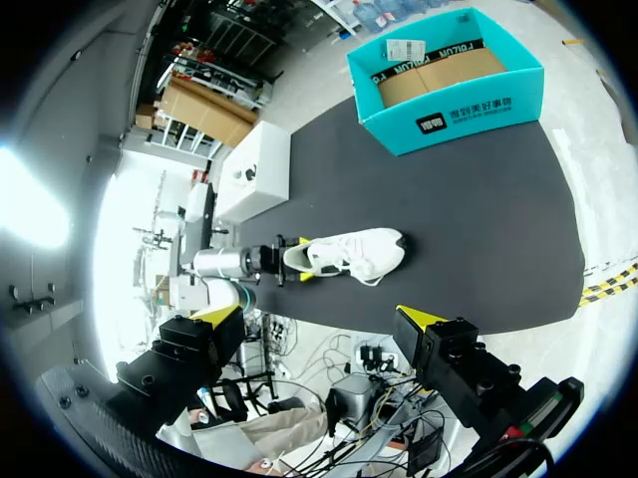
The z-distance from the camera to the sneaker at (349,254) is 43 cm.
The real-world distance between the surface at (419,124) and the sneaker at (349,254) is approximately 30 cm.
Measured from the camera, the surface at (464,205) is 35 cm away.
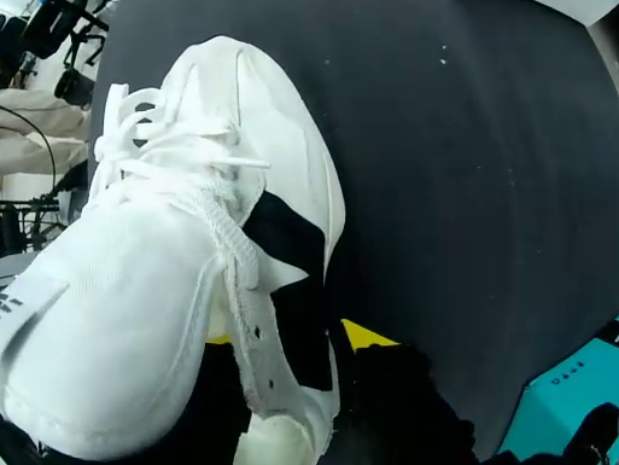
The z-distance from the camera to the surface at (431,97) is 15 cm.
The real-world distance between the surface at (431,189) and the surface at (354,22) is approximately 14 cm.
Measured from the camera, the surface at (441,250) is 15 cm away.
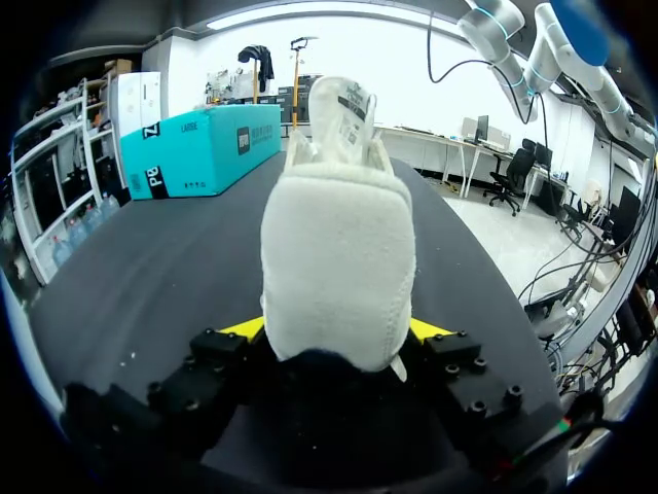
The z-distance from the camera to the surface at (212,239) is 23 cm.
The real-world distance between the teal shoebox at (200,144) and the surface at (325,144) is approximately 30 cm.
Measured from the camera, the teal shoebox at (200,144) is 28 cm away.
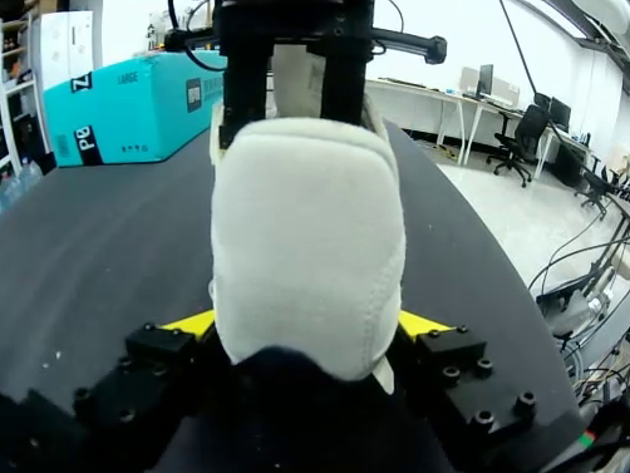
The z-distance from the camera to the surface at (236,57) is 10 cm.
The real-world distance between the surface at (236,57) and the teal box at (136,106) is approximately 27 cm.
Measured from the camera, the teal box at (136,106) is 26 cm away.
